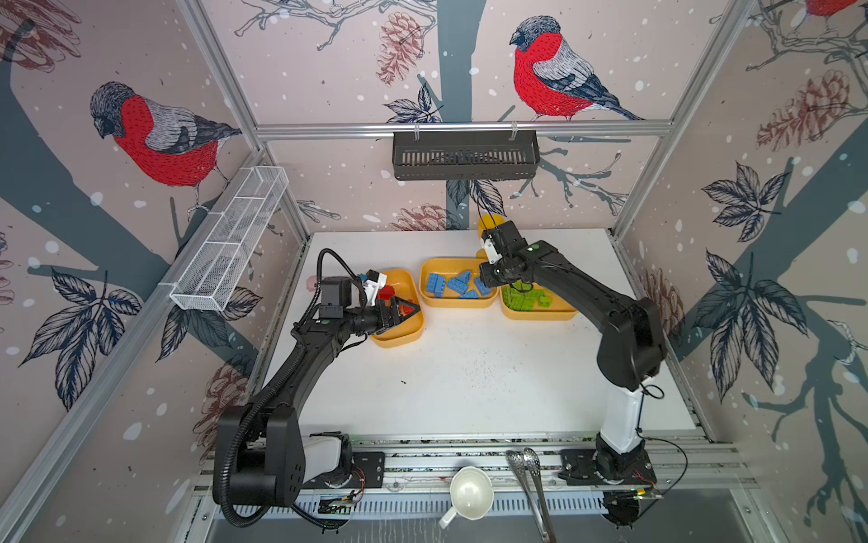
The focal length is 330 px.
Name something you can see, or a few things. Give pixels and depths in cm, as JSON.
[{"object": "blue lego brick upturned", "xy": [436, 282], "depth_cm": 106.8}, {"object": "black hanging basket", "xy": [514, 154], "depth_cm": 97.9}, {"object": "white wire mesh basket", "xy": [243, 211], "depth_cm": 87.2}]
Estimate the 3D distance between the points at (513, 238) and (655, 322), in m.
0.315
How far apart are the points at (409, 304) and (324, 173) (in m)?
0.608
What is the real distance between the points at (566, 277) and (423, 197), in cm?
70.6
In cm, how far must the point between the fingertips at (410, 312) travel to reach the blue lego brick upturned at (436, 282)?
25.9
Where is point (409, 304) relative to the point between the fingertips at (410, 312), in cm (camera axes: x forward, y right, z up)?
-5.2, 0.3, 2.7
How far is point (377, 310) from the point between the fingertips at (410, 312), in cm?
10.4
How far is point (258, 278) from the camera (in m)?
1.018
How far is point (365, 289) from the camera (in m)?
0.781
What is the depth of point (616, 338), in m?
0.500
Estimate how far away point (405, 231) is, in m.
1.286
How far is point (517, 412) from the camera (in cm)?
83.8
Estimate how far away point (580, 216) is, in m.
1.248
